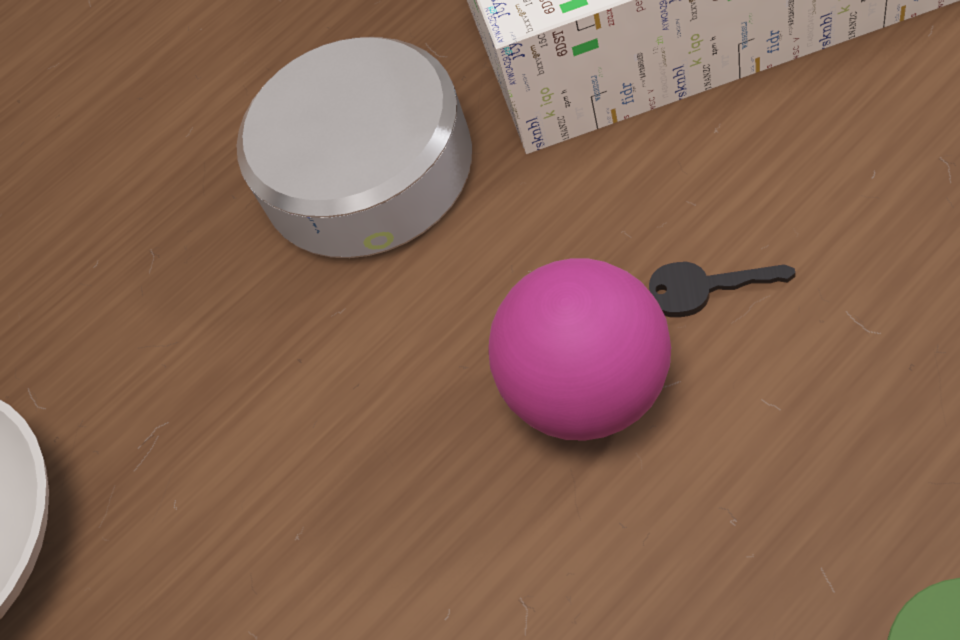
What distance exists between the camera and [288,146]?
16.71 inches

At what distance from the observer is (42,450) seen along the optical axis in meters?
0.422

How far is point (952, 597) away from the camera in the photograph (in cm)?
21.6

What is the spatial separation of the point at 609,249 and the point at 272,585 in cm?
16.3

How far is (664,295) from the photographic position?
39.5 cm

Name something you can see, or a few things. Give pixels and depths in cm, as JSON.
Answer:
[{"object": "ball", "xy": [579, 349], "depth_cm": 33.4}, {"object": "key", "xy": [697, 286], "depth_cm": 39.4}]

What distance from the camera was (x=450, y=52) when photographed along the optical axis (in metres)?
0.480

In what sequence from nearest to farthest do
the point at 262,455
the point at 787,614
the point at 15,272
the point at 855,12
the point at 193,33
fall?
the point at 787,614 → the point at 262,455 → the point at 855,12 → the point at 15,272 → the point at 193,33

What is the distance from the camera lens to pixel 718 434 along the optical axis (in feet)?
1.209

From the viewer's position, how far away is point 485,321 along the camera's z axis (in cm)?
40.9

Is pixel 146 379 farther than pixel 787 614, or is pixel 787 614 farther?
pixel 146 379

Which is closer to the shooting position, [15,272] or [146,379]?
[146,379]

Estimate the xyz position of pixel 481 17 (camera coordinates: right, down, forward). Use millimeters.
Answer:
(1, -109, 420)

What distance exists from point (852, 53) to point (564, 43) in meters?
0.116

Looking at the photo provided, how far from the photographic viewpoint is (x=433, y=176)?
41.5 cm

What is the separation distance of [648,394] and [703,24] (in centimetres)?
14.6

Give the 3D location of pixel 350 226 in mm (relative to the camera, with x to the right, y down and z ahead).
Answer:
(-46, -33, 414)

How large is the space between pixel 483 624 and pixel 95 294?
0.209 meters
